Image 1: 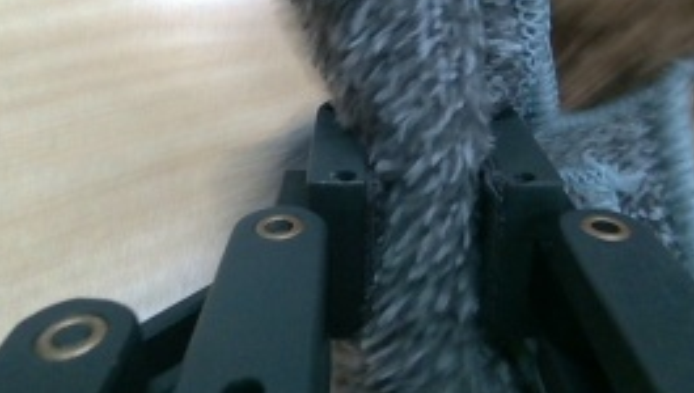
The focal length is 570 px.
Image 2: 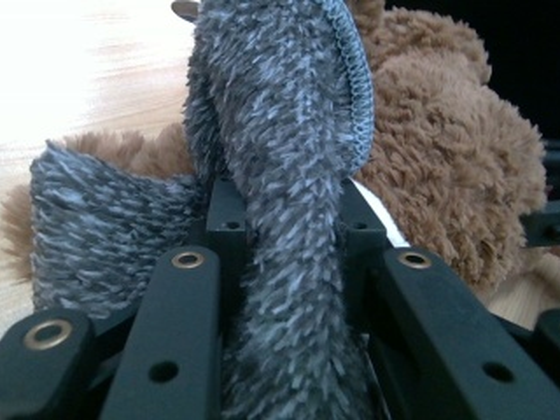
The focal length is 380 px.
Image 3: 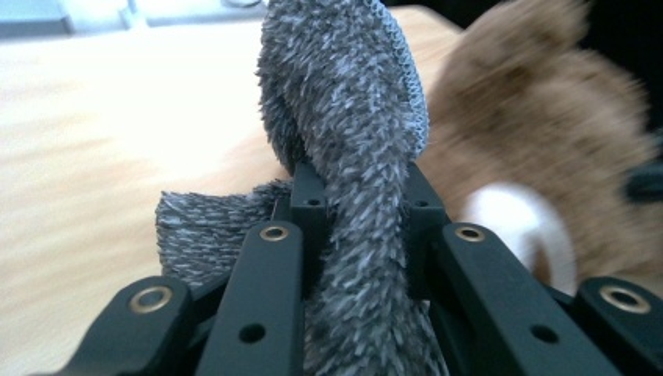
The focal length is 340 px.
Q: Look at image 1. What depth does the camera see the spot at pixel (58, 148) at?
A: 17.5 centimeters.
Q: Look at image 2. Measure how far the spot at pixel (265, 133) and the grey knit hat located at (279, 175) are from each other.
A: 1.2 centimeters.
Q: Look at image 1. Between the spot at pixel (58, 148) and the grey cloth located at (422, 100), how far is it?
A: 13.1 centimeters.
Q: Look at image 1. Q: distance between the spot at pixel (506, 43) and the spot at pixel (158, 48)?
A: 13.8 centimeters.
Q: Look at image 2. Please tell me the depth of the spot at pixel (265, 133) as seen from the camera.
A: 9.1 centimeters.
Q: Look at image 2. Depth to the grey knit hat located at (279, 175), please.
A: 8.8 centimeters.
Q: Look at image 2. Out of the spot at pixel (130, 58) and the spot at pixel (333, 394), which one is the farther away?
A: The spot at pixel (130, 58).
